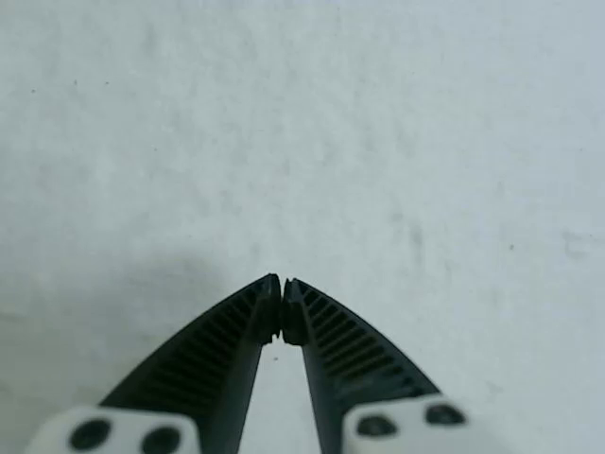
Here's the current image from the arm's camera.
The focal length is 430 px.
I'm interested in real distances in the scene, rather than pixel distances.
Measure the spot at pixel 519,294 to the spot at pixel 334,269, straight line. About 9.6 centimetres
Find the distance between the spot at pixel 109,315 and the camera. About 15.1 centimetres
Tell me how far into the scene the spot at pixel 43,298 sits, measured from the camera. About 14.6 centimetres
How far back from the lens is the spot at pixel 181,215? About 16.5 centimetres
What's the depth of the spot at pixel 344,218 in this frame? About 18.7 centimetres
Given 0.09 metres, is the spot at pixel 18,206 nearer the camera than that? No
